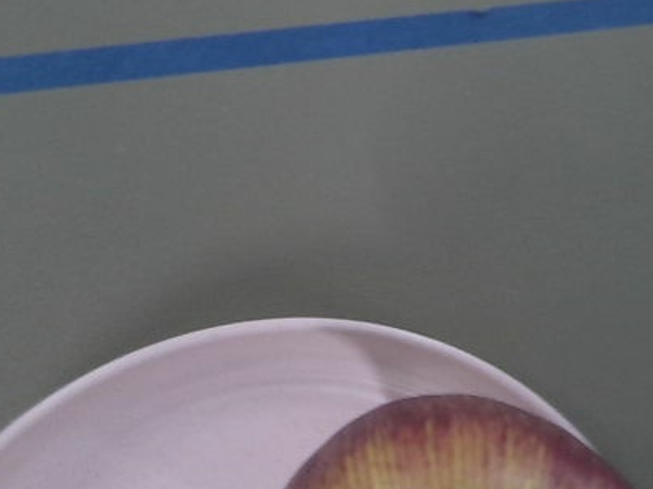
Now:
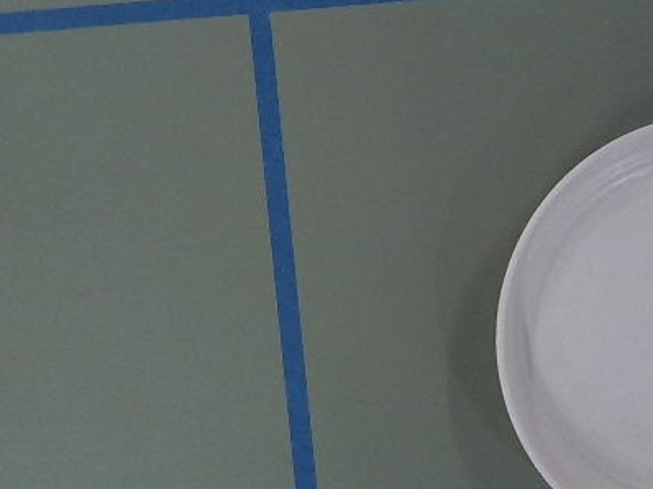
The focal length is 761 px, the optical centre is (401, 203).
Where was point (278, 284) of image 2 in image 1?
out of view
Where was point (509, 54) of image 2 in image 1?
out of view
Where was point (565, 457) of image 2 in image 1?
out of view
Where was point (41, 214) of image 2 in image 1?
out of view
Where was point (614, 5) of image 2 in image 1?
[125, 118]
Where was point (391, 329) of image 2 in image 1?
out of view
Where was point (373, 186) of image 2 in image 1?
out of view
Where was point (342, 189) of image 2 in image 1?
out of view
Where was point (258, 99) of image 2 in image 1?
out of view
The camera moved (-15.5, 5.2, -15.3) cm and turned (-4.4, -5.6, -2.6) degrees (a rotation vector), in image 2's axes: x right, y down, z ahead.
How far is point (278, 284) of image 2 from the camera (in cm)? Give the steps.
In image 1: out of view, so can't triangulate
Depth by eye ≈ 36.1 cm
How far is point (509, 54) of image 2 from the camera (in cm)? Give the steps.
In image 1: out of view, so can't triangulate
Depth by eye ≈ 36.3 cm
